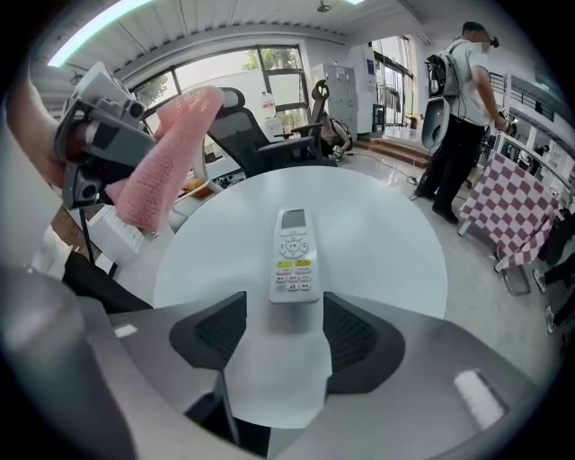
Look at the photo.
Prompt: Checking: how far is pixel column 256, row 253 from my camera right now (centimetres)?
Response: Approx. 19.2 cm.

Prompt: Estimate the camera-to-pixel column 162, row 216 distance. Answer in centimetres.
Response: Approx. 7.8 cm.

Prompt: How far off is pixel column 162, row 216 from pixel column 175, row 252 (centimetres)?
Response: Approx. 21.2 cm.

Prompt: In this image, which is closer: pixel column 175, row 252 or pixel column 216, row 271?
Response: Pixel column 216, row 271.

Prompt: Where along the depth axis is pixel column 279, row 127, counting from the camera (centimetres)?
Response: Approx. 223.6 cm.

